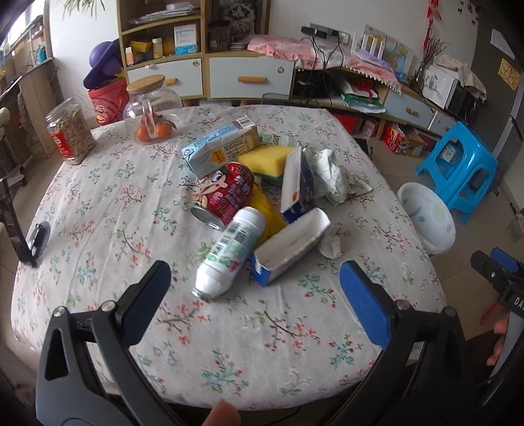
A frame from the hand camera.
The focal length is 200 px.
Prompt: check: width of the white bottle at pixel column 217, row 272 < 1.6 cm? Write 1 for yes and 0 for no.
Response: 0

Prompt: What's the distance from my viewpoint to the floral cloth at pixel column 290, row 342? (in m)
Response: about 0.173 m

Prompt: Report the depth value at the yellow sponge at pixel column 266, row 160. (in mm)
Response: about 270 mm

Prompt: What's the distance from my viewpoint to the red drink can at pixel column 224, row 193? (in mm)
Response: about 235 mm

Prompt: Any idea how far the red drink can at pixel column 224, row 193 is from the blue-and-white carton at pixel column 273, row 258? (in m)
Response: about 0.098 m

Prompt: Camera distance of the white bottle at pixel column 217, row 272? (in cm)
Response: about 18.8 cm

